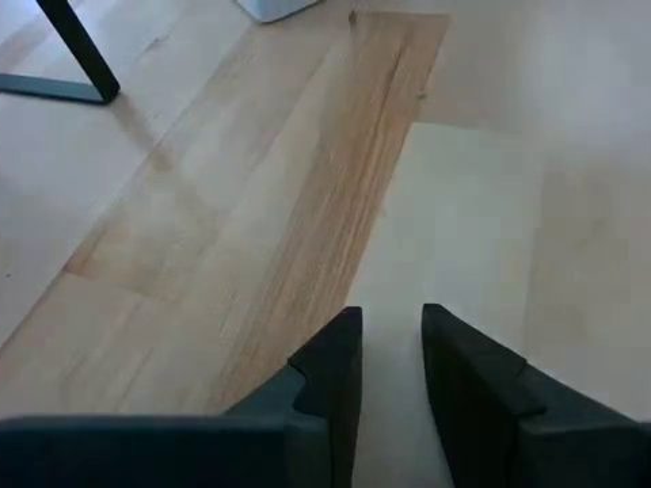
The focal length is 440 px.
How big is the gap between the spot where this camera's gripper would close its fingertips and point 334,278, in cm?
2.4

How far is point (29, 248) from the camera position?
153 mm

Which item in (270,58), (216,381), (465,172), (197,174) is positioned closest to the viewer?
(216,381)

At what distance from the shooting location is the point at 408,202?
136mm

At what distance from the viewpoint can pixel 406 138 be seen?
0.151 m

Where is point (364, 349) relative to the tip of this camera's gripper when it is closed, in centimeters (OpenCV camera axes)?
(-0.7, 0.7, 0.3)

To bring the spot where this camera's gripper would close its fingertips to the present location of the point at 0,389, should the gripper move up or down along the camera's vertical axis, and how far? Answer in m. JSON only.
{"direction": "down", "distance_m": 0.020}

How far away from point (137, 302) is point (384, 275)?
73 millimetres

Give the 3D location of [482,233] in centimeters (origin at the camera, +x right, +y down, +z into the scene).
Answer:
(4.5, -0.3, 12.4)

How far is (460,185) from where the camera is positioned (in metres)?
0.136

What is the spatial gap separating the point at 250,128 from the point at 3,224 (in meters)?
0.094

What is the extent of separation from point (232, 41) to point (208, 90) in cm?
3.6

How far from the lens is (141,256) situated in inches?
5.60

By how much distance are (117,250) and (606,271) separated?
14.6 cm

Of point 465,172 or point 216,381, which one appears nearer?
point 216,381

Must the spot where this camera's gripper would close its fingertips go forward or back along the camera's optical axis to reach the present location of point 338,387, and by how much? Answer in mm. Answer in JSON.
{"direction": "back", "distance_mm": 43}

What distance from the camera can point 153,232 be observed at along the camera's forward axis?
147 millimetres

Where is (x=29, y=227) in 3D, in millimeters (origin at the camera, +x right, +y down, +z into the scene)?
(-103, -6, 159)

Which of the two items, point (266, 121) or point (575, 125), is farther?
point (266, 121)

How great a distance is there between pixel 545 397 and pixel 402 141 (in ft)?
0.351

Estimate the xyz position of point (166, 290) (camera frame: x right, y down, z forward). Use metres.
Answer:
(-0.047, 0.014, 0.133)

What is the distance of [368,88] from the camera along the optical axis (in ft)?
0.558

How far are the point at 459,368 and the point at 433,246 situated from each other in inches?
2.12

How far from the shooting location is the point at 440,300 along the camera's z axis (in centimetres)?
11.5

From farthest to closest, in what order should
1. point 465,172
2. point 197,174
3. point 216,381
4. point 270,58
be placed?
point 270,58, point 197,174, point 465,172, point 216,381

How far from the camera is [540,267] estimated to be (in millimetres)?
115
